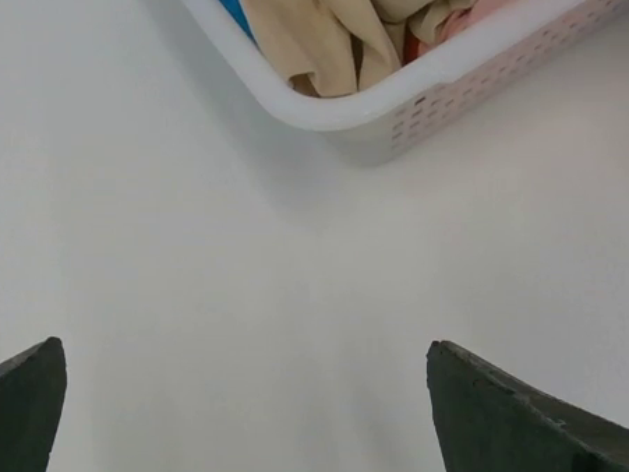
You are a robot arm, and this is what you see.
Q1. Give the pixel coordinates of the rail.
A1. I don't see any rail in this image.

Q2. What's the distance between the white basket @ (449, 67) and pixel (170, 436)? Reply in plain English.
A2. Measured point to point, the white basket @ (449, 67) and pixel (170, 436) are 0.219 metres apart.

